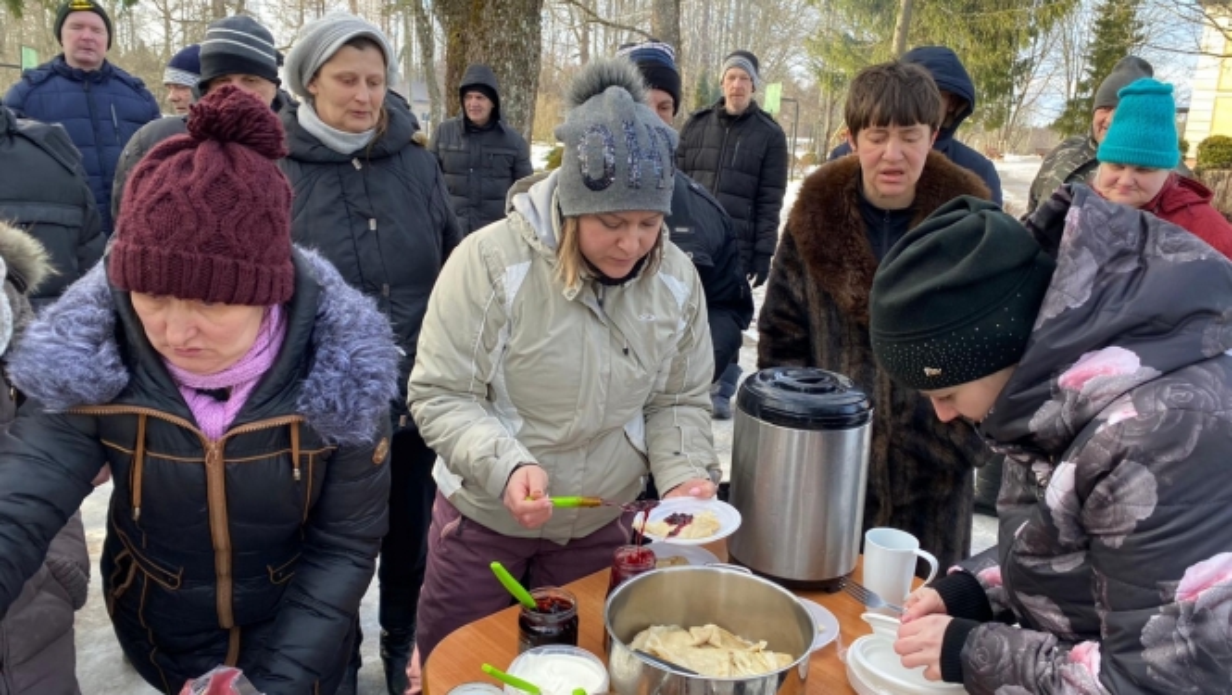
Give me a length estimate for the plastic lid at (804, 399). Tell me briefly.
Somewhere around 0.22 m.

So how far away from us is the knit scarf at (232, 379) in this picture? Answer in a sentence.
The depth is 1.72 m.

What is the true length of the plastic spoon at (599, 503), not its size in pixels? Tell me briefly.
Looks like 0.22 m.

how wide is the gray knit hat with pattern at (614, 145), more than 0.1 m? Reply YES or NO.
YES

Edge to edge, how wide is the maroon knit hat at (210, 210)? Tell me briefly.
Close to 0.25 m.

length the white plate at (693, 508) please
Tell me briefly.
Somewhere around 0.18 m.

